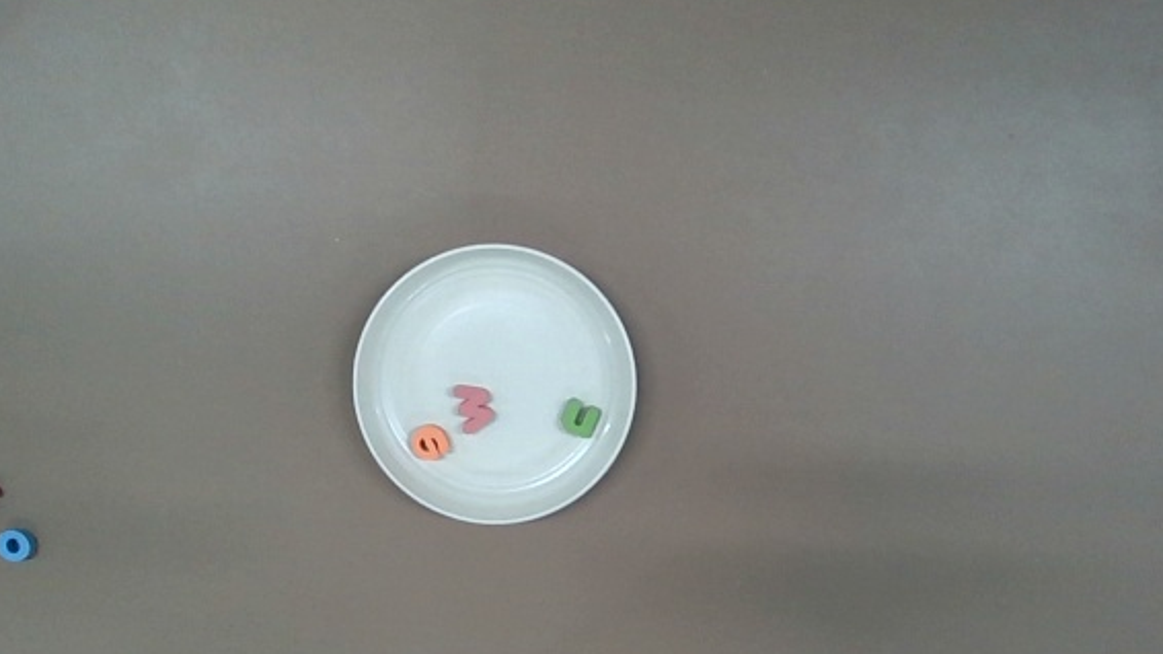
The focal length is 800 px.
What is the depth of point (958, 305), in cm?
57.5
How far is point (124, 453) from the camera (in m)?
0.592
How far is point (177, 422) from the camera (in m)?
0.588
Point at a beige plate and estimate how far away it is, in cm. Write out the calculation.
Location: (481, 315)
Edge pixels: (352, 384), (638, 384)
Size in the image = 638 - 352 = 286 px
Actual size ≈ 20.1 cm
Depth = focal length · actual size / size in the image = 800 · 20.1 / 286 = 56.2 cm
